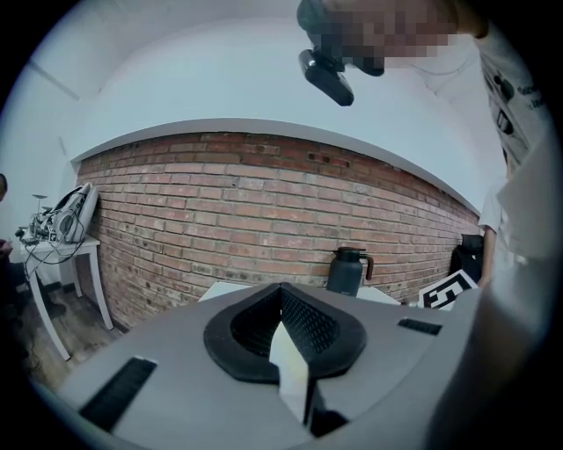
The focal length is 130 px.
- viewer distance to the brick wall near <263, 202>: 56.4 cm
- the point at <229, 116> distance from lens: 41.3 cm
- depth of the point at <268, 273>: 55.7 cm
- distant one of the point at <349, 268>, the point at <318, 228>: the point at <318, 228>
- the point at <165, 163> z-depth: 52.7 cm
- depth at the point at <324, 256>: 57.7 cm
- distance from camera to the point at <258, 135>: 56.3 cm
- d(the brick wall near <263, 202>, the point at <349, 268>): 44.2 cm
